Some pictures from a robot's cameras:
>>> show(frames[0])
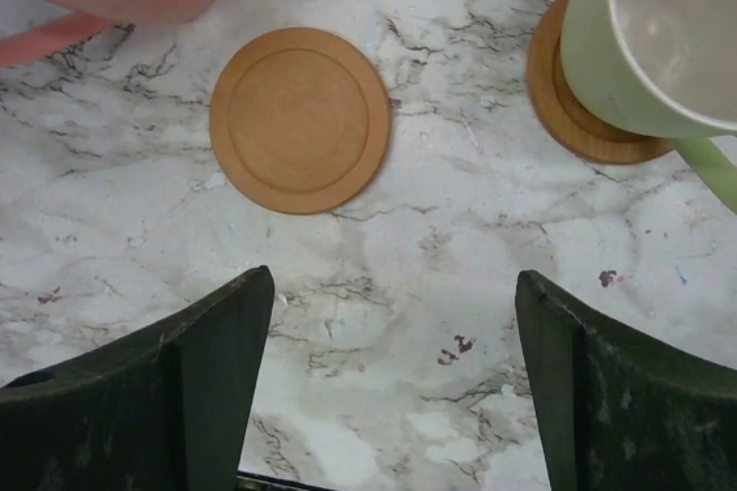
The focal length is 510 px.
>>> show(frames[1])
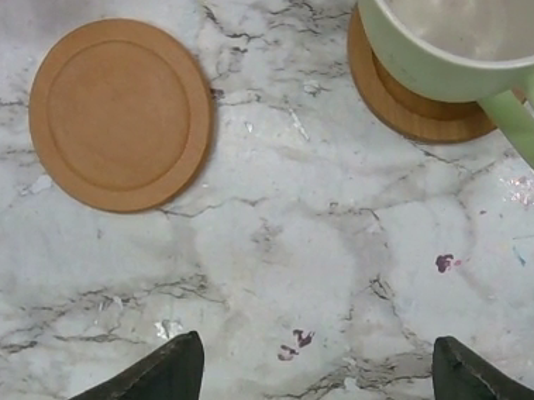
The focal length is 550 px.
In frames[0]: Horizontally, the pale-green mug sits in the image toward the right.
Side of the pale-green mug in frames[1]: right.
